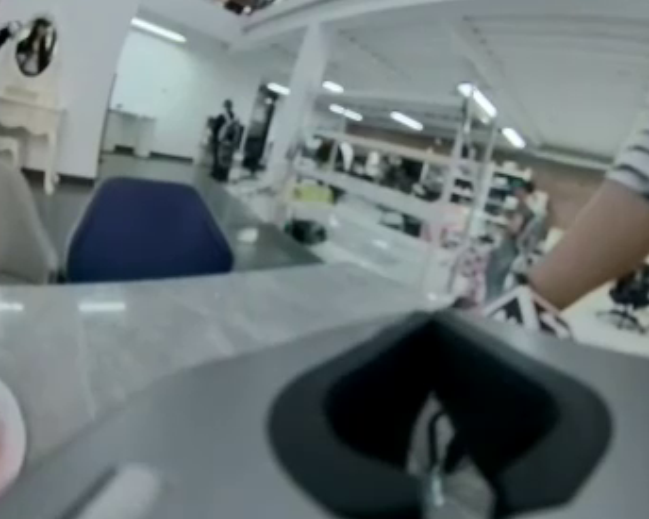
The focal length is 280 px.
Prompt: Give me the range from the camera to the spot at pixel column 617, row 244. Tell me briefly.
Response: In camera coordinates, the spot at pixel column 617, row 244 has a depth of 0.2 meters.

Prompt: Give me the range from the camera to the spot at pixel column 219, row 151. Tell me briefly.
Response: In camera coordinates, the spot at pixel column 219, row 151 has a depth of 5.3 meters.

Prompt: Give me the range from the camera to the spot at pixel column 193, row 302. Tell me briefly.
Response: In camera coordinates, the spot at pixel column 193, row 302 has a depth of 0.5 meters.

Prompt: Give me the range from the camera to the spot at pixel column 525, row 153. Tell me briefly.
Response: In camera coordinates, the spot at pixel column 525, row 153 has a depth of 4.5 meters.

